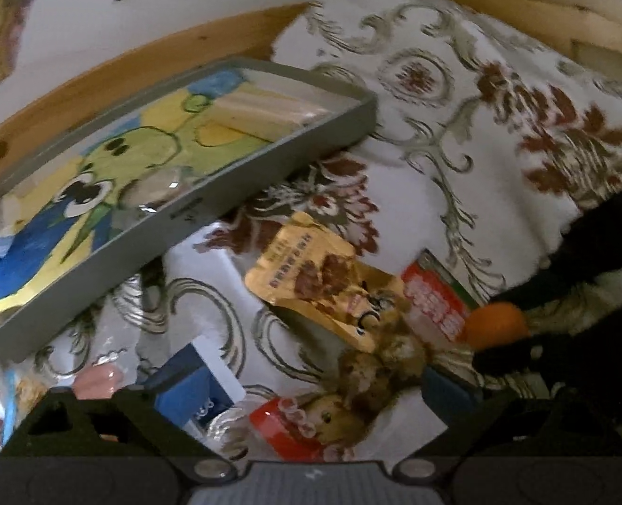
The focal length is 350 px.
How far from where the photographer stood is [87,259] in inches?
6.95

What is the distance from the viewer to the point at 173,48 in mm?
360

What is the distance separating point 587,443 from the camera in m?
0.049

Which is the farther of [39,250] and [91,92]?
[91,92]

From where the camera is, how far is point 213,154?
294 mm

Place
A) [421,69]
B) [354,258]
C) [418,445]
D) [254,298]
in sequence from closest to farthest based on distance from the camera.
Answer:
[418,445] < [254,298] < [354,258] < [421,69]

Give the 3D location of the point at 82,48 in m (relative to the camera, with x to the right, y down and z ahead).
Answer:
(-0.304, -0.283, 0.332)

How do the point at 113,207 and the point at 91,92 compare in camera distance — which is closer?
the point at 113,207

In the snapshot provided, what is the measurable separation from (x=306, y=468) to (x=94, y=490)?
0.041 meters

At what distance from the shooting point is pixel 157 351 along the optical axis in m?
0.194

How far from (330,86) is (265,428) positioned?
299 mm

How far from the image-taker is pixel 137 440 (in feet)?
0.222

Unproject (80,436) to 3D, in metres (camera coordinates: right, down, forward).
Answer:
(-0.053, 0.040, 0.058)

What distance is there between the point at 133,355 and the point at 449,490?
0.198 m

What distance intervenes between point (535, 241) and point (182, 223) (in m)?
0.235

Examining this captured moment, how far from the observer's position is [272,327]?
7.45 inches

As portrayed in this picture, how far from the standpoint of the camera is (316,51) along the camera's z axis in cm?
35.1

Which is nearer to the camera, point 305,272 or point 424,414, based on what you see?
point 424,414

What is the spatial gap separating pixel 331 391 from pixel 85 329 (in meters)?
0.170

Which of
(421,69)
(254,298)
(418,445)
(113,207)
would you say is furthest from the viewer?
(421,69)

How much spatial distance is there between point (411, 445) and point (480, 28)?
13.47 inches

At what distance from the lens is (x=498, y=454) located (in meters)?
0.055

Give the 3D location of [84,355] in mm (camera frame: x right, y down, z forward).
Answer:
(-152, 65, 190)
